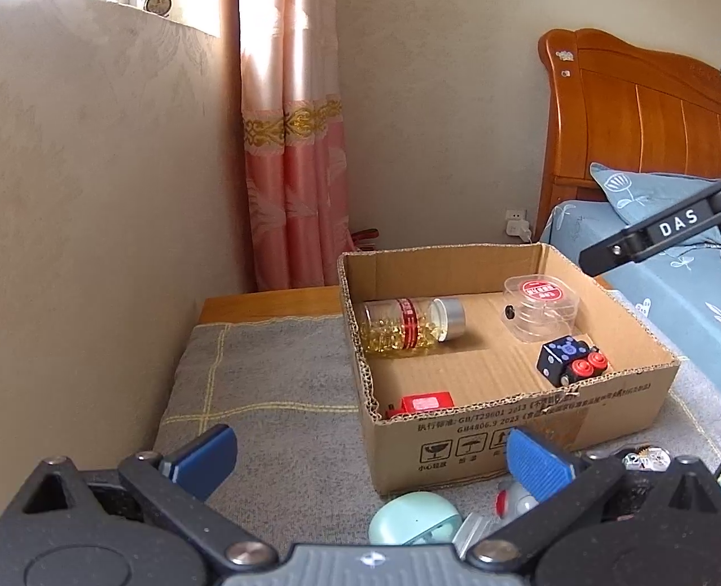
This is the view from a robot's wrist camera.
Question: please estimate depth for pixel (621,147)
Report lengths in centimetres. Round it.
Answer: About 121 cm.

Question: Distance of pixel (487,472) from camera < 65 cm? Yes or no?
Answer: yes

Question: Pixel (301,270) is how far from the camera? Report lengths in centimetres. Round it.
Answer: It's about 80 cm away.

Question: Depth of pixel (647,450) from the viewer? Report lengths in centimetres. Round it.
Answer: It's 27 cm away.

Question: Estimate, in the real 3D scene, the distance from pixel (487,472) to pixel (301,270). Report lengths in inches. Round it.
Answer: Straight line: 23 in.

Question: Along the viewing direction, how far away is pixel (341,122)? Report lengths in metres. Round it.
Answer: Approximately 1.09 m.

